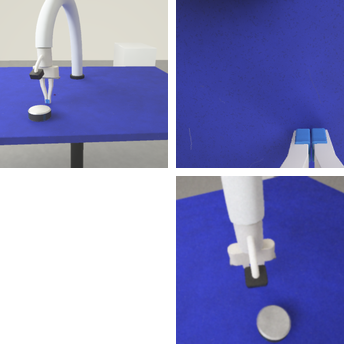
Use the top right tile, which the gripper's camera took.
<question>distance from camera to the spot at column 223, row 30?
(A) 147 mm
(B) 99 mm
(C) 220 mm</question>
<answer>(A) 147 mm</answer>
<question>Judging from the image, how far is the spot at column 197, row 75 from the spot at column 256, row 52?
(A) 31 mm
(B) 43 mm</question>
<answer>(B) 43 mm</answer>
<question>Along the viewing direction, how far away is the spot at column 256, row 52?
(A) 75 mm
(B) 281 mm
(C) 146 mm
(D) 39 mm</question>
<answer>(C) 146 mm</answer>
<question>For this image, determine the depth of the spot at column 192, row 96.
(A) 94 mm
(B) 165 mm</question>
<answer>(B) 165 mm</answer>
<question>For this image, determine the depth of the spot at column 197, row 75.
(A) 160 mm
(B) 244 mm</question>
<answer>(A) 160 mm</answer>
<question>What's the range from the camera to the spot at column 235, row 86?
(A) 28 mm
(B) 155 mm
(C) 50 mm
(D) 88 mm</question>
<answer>(B) 155 mm</answer>
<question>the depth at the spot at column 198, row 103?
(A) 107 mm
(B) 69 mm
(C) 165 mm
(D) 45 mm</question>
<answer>(C) 165 mm</answer>
